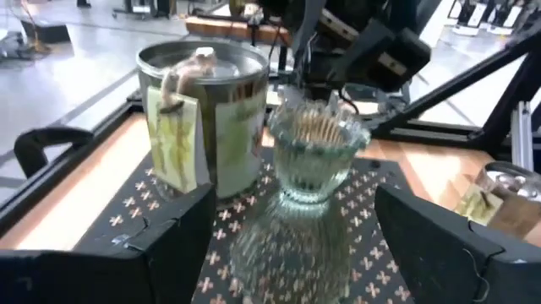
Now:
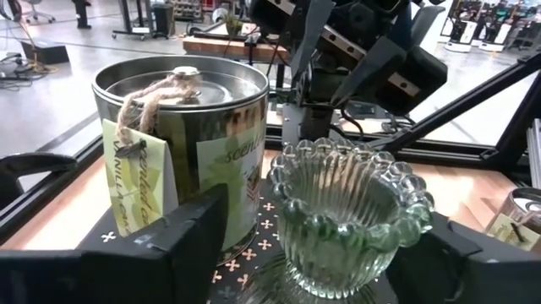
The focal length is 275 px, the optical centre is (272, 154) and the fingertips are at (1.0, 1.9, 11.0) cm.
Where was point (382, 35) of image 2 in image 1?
[374, 18]
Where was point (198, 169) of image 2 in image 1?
[215, 126]
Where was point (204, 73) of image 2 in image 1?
[218, 54]
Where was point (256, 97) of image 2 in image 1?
[259, 73]
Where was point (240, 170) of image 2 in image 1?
[246, 129]
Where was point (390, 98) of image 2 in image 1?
[380, 77]
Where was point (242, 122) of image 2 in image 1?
[248, 93]
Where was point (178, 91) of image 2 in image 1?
[200, 68]
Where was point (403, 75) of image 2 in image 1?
[391, 55]
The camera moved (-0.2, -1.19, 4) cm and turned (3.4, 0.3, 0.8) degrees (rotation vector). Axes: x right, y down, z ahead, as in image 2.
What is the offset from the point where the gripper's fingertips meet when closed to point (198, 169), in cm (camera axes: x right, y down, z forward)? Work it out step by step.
In image 1: (215, 126)
Lens distortion: small
Corrected for the turn = (215, 126) rotated by (-3.4, -0.3, -0.8) degrees = (213, 143)
Shift in y = 143 − 169 = -26 px
Pixels from centre = 143 − 154 = -11 px
Depth = (focal length × move down − pixels from centre × move ahead) / shift = (275 × (-1.19) − (-11) × 4) / (-26) = (-327.25 − (-44)) / (-26) = -283.25 / (-26) = 10.9 cm
Right of the camera = (x − centre x) × depth / focal length = (198 − 272) × 10.9 / 275 = -2.9 cm
Down from the camera = (y − centre y) × depth / focal length = (169 − 154) × 10.9 / 275 = 0.6 cm
Offset = (right, down, depth) − fingertips = (-2.9, 0.6, 10.9) − (1.0, 1.9, 11.0) = (-3.9, -1.3, -0.1) cm
If I closed now, would that point be between the fingertips? maybe
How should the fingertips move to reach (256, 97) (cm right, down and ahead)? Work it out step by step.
In image 1: (259, 73)
Lens distortion: small
Corrected for the turn = (259, 73) rotated by (-3.4, -0.3, -0.8) degrees = (257, 91)
Shift in y = 91 − 97 = -6 px, too small to triangulate
Depth by eye ≈ 11.8 cm
Right of the camera = (x − centre x) × depth / focal length = (256 − 272) × 11.8 / 275 = -0.7 cm
Down from the camera = (y − centre y) × depth / focal length = (97 − 154) × 11.8 / 275 = -2.4 cm
Offset = (right, down, depth) − fingertips = (-0.7, -2.4, 11.8) − (1.0, 1.9, 11.0) = (-1.7, -4.3, 0.8) cm
If I closed now, would that point be between the fingertips? no
